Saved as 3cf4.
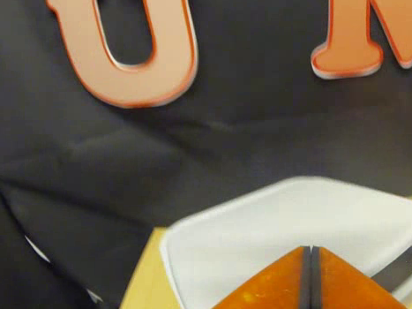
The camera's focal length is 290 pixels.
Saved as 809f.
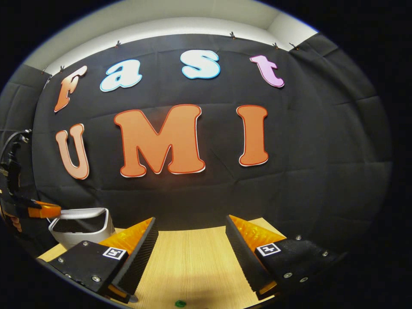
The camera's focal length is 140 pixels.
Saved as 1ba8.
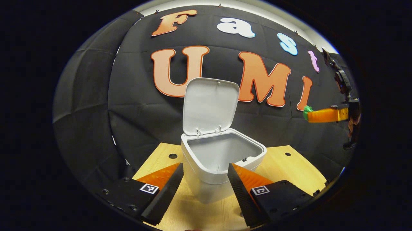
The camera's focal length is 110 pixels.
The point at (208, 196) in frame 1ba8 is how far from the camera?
225 millimetres

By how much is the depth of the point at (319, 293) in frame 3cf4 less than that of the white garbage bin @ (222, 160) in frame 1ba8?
377 millimetres

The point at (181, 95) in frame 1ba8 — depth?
520 millimetres

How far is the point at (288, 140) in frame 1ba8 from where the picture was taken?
680 millimetres

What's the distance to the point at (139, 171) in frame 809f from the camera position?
544 millimetres

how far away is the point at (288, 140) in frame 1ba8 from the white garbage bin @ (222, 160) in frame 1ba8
680 millimetres

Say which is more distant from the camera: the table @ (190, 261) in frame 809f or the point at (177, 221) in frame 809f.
the point at (177, 221) in frame 809f

